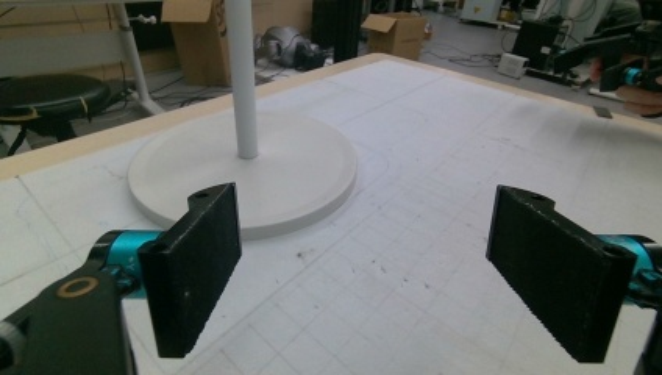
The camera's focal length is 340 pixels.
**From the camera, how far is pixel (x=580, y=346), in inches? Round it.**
Close to 3 in.

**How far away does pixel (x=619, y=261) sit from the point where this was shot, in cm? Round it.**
That's 6 cm.

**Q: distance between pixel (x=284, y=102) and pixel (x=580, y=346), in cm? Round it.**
~44 cm

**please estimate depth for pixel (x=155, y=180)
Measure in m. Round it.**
Depth: 0.28 m.

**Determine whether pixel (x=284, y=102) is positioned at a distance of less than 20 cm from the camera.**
no

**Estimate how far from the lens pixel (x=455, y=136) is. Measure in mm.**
Its depth is about 411 mm.

